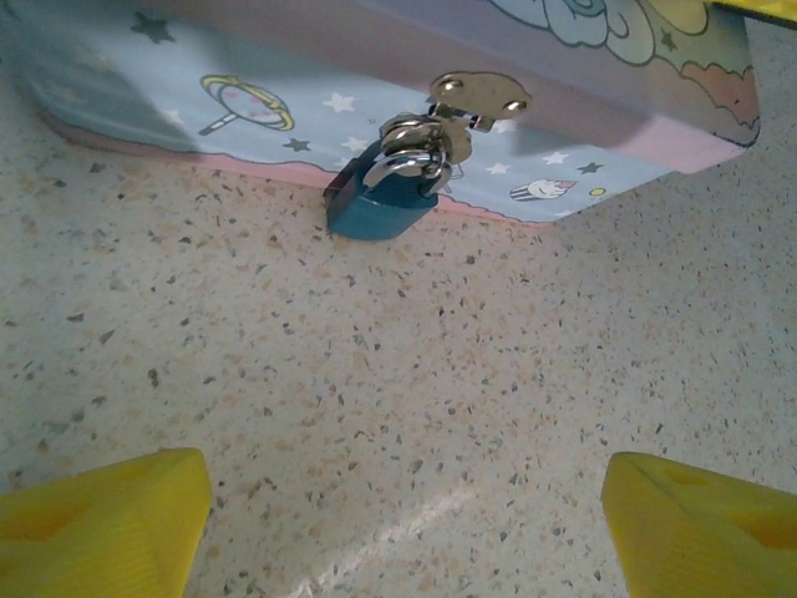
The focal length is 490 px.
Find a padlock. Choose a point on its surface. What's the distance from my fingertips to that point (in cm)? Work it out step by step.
Where the fingertips would meet: at (405, 476), depth ≈ 9.3 cm
Padlock: at (391, 189), depth ≈ 12.7 cm
Ahead = object depth - fingertip depth = 12.7 - 9.3 = 3.4 cm
Right of the fingertips ≈ -0.3 cm
Down from the fingertips ≈ -6.2 cm
Distance = sqrt(ahead^2 + right^2 + down^2) = sqrt(3.4^2 + (-0.3)^2 + (-6.2)^2) = 7.1 cm
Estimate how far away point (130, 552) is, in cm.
6.9
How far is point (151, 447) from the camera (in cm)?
11.4
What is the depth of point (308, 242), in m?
0.142
